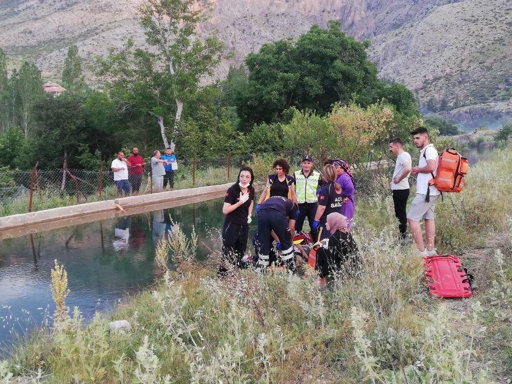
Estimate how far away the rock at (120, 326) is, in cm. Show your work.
Endpoints: (108, 327), (130, 325)
Real span: about 22.3 cm
Apparent span = sqrt((130 - 108)^2 + (327 - 325)^2) = 22 px
Focal length: about 490 px
Distance = focal length * real span / apparent span = 490 * 22.3 / 22 = 496.7 cm
